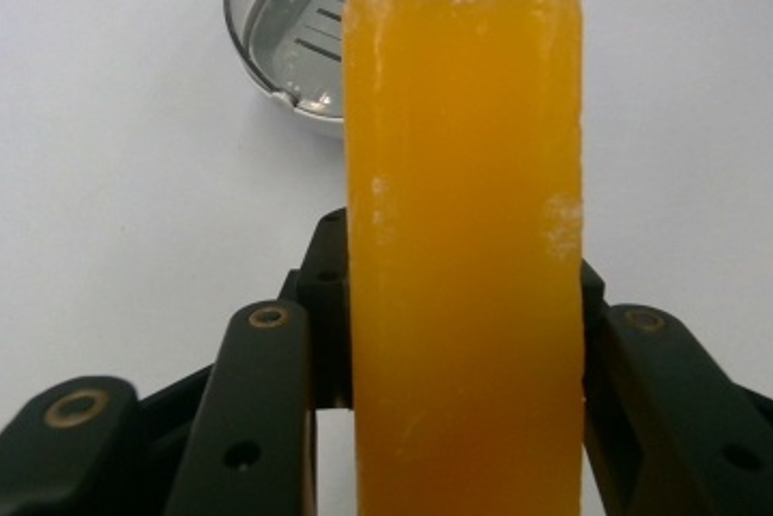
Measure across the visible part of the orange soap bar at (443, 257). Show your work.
True size ≈ 3.6 cm
Edge pixels: (350, 258), (579, 257)
Size in pixels = √((579 - 350)² + (258 - 257)²) = 229 px
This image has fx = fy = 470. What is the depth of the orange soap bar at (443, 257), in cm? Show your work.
Depth = focal length × true size / size in pixels = 470 × 3.6 / 229 = 7.4 cm
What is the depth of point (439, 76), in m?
0.069
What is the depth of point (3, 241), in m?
0.213
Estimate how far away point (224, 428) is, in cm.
5.5
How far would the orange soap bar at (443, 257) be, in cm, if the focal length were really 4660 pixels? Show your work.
Depth = focal length × true size / size in pixels = 4660 × 3.6 / 229 = 73.3 cm
